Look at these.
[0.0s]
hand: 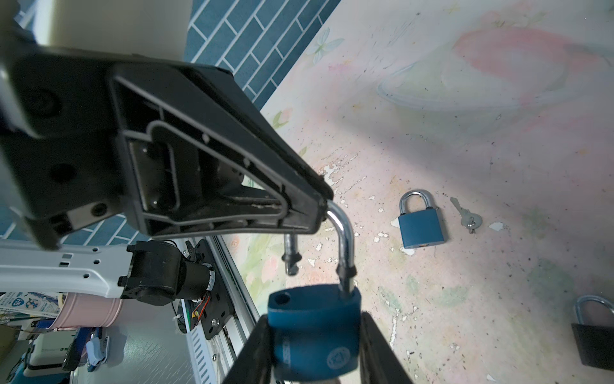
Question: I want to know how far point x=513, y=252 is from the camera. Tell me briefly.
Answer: About 0.223m from the camera.

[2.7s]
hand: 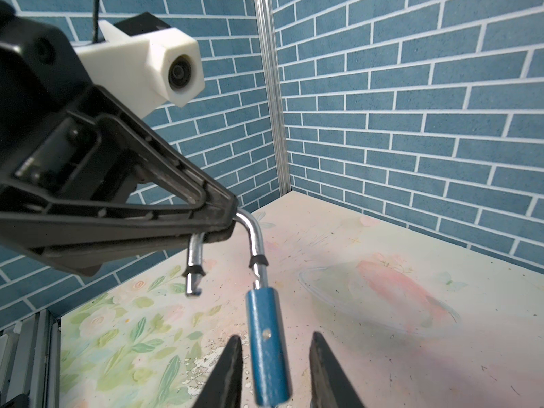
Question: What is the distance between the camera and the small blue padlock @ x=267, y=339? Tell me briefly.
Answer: 0.076m, roughly.

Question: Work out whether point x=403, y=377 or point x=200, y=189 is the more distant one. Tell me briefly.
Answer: Probably point x=403, y=377.

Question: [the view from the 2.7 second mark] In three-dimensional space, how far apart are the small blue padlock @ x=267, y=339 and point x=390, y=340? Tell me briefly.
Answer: Estimated: 0.359m.

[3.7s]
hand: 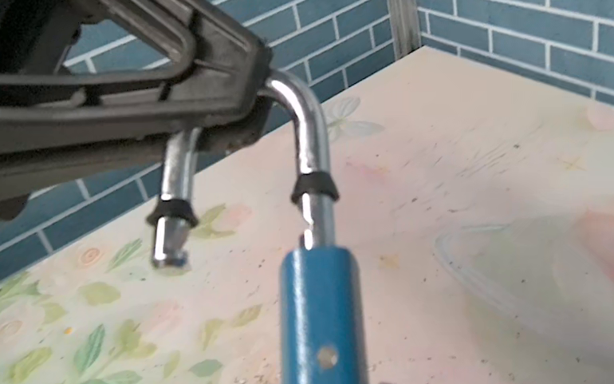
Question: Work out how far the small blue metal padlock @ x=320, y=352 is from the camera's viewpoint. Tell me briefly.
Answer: Close to 0.083m.

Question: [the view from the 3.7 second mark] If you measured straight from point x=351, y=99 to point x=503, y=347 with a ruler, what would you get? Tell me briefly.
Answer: roughly 0.408m

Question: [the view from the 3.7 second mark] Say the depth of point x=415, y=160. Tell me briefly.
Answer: The depth is 0.611m.

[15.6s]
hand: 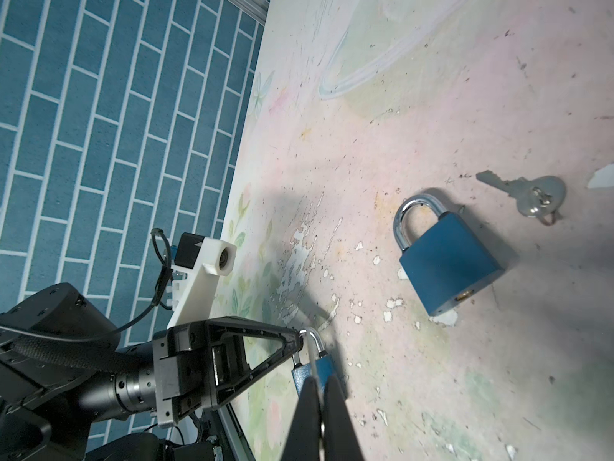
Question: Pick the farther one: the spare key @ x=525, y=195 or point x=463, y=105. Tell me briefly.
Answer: Point x=463, y=105.

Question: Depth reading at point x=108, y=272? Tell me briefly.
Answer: Approximately 0.531m.

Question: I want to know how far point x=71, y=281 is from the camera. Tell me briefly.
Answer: Looks like 0.503m.

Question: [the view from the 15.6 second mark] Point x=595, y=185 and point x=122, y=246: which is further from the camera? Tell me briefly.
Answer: Probably point x=122, y=246.

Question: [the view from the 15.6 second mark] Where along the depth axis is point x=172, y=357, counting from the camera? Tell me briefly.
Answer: Its depth is about 0.183m.

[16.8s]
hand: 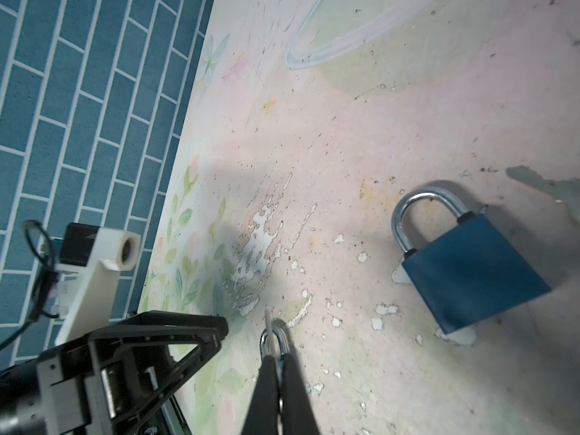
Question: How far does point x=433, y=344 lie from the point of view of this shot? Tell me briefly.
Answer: Roughly 0.136m.

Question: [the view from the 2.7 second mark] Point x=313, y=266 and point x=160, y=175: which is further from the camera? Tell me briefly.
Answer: Point x=313, y=266 lies farther out.

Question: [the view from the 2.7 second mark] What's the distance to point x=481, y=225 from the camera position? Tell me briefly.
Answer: Roughly 0.458m from the viewpoint.

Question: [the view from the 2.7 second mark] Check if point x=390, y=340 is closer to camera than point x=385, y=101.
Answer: Yep

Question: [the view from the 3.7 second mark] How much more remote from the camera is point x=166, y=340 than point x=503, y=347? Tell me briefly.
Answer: 0.080m farther.

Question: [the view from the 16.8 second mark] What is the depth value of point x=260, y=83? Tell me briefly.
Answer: Estimated at 0.317m.

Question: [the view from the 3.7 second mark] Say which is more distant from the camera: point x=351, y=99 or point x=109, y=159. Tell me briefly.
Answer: The more distant is point x=351, y=99.

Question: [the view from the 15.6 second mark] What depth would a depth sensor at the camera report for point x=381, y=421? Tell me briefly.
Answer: About 0.172m from the camera.

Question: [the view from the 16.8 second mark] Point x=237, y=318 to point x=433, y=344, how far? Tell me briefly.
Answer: They're about 0.184m apart.

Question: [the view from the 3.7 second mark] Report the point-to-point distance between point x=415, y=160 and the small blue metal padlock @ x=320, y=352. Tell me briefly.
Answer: Close to 0.545m.

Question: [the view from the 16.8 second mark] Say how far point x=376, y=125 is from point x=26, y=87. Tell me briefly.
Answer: ~0.539m

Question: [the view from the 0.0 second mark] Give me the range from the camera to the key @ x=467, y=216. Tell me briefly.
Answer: It's roughly 0.254m from the lens.

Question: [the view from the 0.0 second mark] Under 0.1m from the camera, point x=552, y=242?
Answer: Nope

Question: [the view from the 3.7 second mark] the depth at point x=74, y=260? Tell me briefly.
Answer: 0.619m, roughly.

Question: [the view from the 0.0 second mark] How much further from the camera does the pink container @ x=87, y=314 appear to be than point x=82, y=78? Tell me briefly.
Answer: It's 0.449m farther away.

